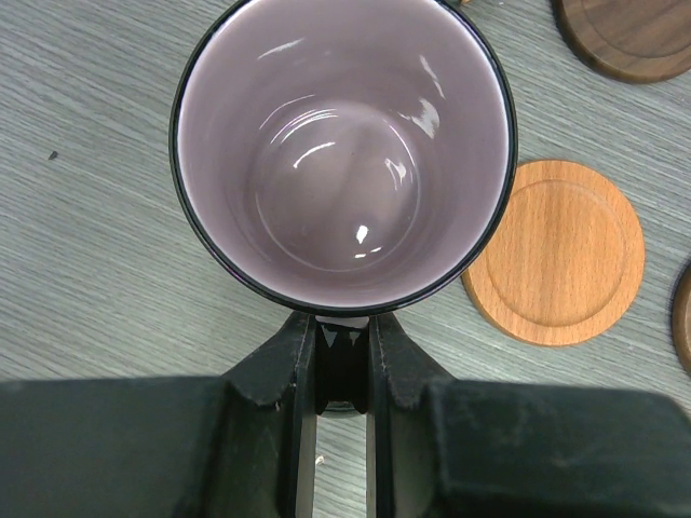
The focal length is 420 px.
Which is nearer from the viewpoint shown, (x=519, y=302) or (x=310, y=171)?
(x=310, y=171)

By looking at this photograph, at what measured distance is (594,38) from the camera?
20.3 centimetres

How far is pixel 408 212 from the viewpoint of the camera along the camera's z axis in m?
0.140

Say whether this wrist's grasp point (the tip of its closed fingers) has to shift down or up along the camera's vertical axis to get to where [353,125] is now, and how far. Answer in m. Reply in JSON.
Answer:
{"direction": "up", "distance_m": 0.061}

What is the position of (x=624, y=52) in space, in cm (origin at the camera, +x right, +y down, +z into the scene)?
(13.6, -10.1, 20.4)

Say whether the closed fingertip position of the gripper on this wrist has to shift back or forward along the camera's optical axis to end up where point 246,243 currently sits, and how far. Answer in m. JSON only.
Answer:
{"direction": "back", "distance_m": 0.026}

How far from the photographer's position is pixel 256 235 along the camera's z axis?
0.434 feet

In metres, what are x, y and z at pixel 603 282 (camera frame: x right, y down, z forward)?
(0.123, 0.010, 0.201)

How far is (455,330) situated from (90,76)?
8.29 inches

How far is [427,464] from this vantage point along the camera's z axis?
1.85 inches

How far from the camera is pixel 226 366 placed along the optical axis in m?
0.197

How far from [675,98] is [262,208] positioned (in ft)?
0.713

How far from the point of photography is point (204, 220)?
0.101m

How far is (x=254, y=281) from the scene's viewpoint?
0.326 ft

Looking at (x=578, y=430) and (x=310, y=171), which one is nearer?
(x=578, y=430)

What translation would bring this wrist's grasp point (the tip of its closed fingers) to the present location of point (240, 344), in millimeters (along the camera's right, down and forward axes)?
(-47, 22, 48)

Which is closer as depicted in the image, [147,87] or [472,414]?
[472,414]

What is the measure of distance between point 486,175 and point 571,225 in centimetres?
11.4

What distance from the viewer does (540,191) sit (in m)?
0.200

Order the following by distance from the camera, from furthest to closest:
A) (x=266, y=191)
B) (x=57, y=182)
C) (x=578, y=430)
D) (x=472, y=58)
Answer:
1. (x=57, y=182)
2. (x=266, y=191)
3. (x=472, y=58)
4. (x=578, y=430)

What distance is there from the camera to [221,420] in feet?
0.133

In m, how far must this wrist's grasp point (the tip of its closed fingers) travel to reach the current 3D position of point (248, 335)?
0.067

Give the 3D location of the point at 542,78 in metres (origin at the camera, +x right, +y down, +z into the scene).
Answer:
(0.098, -0.091, 0.208)

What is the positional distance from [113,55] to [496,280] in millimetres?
209

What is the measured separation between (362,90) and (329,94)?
10 mm

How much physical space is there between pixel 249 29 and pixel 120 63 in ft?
0.416

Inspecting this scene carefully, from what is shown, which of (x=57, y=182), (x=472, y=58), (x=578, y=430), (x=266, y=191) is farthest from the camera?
(x=57, y=182)
